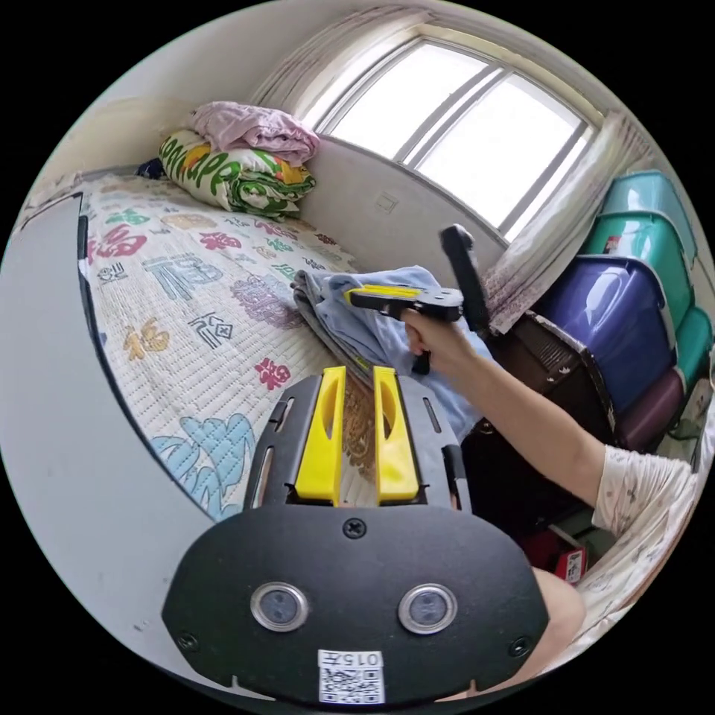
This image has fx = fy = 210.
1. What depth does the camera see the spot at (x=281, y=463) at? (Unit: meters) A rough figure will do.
0.07 m
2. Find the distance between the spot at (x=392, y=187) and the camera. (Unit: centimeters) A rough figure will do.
86 cm
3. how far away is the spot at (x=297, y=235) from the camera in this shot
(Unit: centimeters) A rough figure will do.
87 cm
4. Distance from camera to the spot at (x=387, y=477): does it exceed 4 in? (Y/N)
N
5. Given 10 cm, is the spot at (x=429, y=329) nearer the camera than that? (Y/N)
N
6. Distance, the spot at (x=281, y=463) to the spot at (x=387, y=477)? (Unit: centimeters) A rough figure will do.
4 cm
